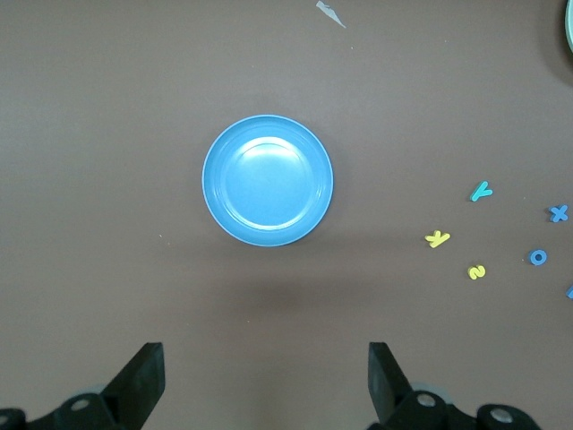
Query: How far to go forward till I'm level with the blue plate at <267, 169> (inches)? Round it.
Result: 15
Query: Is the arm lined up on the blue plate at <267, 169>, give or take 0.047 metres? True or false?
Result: False.
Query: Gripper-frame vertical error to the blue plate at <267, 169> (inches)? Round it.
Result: up: 4
